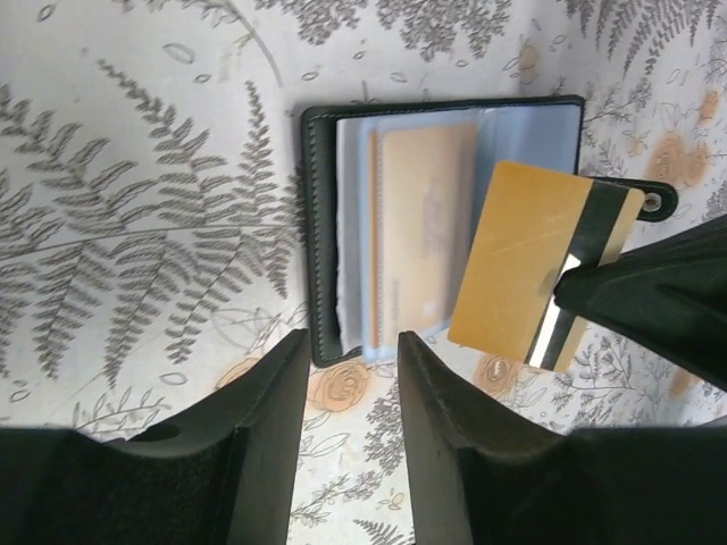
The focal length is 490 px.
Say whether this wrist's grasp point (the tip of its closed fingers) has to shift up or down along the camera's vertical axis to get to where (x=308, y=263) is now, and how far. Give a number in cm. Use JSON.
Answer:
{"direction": "up", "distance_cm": 2.4}

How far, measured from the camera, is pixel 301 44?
165 millimetres

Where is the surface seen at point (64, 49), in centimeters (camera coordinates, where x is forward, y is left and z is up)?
(13.1, 8.1, 6.0)

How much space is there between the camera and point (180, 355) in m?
0.174

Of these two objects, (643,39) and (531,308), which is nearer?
(531,308)

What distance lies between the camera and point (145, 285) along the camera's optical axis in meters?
0.160

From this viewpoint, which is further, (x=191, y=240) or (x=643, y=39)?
(x=643, y=39)

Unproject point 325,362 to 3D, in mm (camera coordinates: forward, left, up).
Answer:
(205, 16, -38)

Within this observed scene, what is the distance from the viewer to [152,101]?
14.6cm

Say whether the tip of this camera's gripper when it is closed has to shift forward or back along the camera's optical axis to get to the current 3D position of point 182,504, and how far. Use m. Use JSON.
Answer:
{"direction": "back", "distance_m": 0.098}

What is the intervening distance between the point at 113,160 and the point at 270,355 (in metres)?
0.079

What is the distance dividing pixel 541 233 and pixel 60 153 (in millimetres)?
162

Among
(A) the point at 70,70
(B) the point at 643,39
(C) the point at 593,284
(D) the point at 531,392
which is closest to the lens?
(A) the point at 70,70

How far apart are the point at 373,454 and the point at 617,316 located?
131 millimetres

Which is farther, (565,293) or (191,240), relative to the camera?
(565,293)

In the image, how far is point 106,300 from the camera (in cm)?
15.5

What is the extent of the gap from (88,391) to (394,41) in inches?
6.47

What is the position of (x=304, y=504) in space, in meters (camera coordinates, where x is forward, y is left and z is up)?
(0.227, 0.027, -0.109)

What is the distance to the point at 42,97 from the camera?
13.1cm

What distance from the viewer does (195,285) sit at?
16.9 cm

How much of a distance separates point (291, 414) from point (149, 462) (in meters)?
0.072

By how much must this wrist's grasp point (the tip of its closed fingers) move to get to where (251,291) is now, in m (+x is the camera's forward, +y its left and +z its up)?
(0.032, 0.039, 0.013)

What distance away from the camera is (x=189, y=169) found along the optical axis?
15.7 cm

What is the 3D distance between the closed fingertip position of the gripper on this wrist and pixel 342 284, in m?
0.046

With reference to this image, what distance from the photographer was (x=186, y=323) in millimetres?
171

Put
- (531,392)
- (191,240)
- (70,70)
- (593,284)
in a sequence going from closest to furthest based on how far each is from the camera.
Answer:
(70,70) → (191,240) → (593,284) → (531,392)

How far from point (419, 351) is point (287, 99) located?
0.100 m
